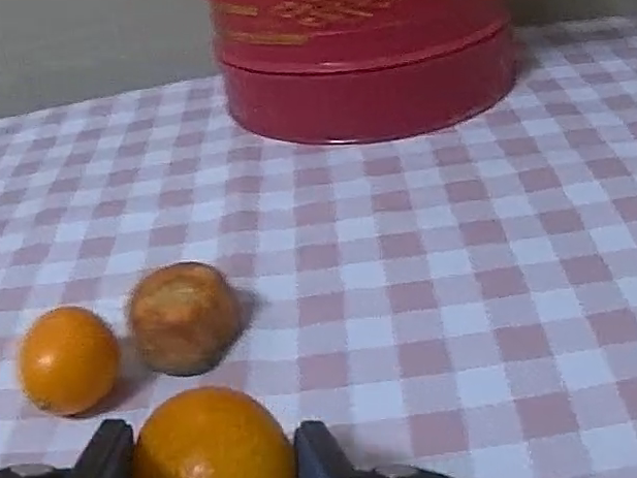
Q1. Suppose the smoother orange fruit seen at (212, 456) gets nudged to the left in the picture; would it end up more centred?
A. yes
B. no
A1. B. no

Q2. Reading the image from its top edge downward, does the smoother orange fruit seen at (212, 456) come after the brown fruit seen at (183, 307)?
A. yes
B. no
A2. A. yes

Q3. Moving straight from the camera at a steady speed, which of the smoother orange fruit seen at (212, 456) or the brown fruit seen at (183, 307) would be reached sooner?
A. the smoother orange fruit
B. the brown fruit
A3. A. the smoother orange fruit

